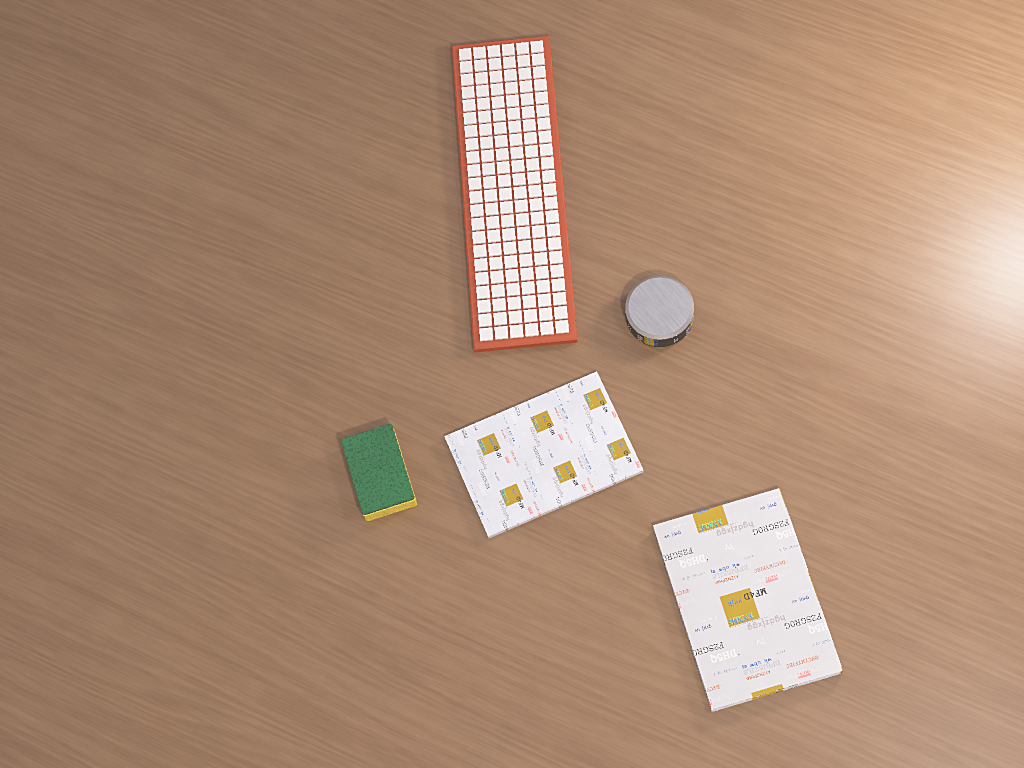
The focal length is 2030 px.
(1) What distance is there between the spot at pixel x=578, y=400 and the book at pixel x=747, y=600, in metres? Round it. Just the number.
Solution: 0.3
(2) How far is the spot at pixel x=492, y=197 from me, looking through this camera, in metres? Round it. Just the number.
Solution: 2.6
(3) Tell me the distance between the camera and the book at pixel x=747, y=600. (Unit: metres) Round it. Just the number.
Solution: 2.4
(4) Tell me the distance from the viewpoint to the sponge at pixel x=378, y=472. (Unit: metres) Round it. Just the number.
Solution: 2.5
